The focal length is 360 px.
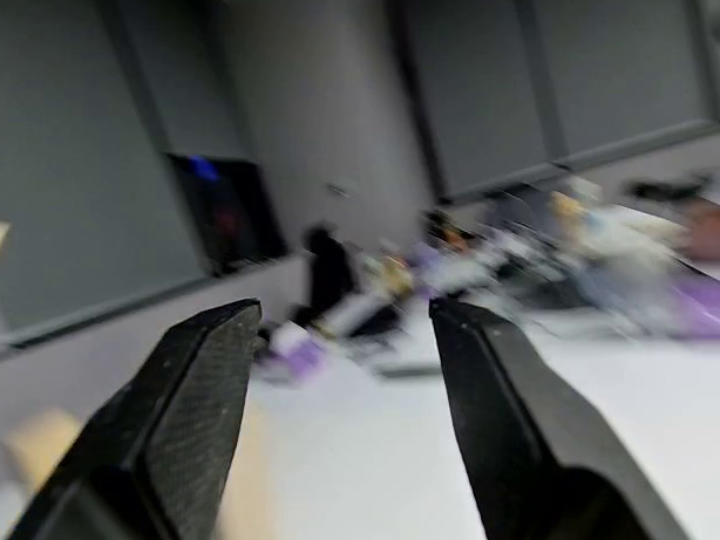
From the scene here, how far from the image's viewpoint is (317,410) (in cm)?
62.0

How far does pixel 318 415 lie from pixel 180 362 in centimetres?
58.4

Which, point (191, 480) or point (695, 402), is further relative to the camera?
point (695, 402)

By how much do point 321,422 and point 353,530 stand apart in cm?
23.0

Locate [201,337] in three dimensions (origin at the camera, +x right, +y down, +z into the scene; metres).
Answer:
(-0.031, 0.014, 0.070)

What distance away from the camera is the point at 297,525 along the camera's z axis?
0.375 metres

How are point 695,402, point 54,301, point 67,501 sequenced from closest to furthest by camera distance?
point 67,501, point 695,402, point 54,301

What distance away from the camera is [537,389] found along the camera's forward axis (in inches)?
2.35

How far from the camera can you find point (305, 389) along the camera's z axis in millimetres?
722

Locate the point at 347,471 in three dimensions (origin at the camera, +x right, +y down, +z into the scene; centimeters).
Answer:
(-1.6, 25.5, 43.8)

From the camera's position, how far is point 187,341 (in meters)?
0.069

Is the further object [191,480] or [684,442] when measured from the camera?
[684,442]

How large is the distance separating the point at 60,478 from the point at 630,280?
69.8 cm

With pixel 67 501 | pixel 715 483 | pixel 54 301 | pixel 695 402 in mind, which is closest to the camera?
pixel 67 501

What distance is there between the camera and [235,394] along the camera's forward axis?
0.082m

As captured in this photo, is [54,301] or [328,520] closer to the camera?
[328,520]

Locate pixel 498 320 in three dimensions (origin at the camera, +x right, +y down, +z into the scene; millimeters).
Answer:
(29, 11, 75)

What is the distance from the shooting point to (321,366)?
2.679ft

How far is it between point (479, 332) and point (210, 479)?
61 millimetres

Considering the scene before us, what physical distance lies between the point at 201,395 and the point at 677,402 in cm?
55.1

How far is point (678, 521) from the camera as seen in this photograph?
1.69 inches

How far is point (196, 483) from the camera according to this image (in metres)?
0.064

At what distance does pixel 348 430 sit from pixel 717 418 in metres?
0.437
